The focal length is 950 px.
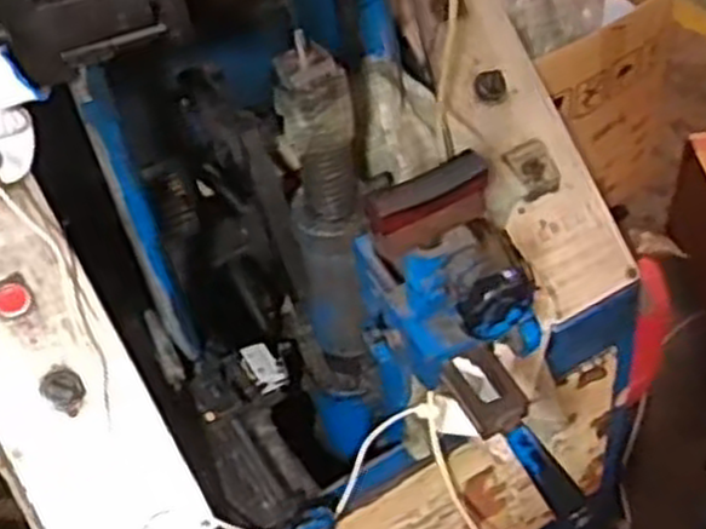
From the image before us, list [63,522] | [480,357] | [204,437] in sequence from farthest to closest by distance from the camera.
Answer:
[204,437] → [63,522] → [480,357]

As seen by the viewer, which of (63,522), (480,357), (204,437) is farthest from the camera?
(204,437)

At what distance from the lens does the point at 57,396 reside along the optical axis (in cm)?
88.5

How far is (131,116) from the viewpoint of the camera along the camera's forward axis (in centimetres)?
111.1

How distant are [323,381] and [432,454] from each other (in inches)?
5.48

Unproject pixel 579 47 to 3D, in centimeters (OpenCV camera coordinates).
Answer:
(31.3, -30.1, 128.6)

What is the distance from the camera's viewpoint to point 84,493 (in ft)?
2.869

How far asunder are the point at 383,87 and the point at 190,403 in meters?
0.396

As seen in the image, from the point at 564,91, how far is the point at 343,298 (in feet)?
1.874

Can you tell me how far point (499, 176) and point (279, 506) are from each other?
40.9cm

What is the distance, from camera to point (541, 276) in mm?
1023

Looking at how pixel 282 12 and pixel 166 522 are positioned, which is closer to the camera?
pixel 166 522

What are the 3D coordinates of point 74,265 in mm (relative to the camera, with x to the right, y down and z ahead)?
(-247, 1, 901)

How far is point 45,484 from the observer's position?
2.851 feet

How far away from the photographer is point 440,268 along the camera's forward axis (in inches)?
26.22

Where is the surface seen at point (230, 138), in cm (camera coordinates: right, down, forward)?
(-12.3, -13.0, 100.9)

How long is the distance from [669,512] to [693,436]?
13.7 centimetres

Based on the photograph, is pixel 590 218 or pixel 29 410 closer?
pixel 29 410

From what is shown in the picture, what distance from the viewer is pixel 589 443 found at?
118.9 cm

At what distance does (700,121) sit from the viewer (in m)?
2.392

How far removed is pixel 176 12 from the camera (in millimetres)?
735

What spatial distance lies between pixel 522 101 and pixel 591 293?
0.231 m

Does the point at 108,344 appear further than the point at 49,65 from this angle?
Yes
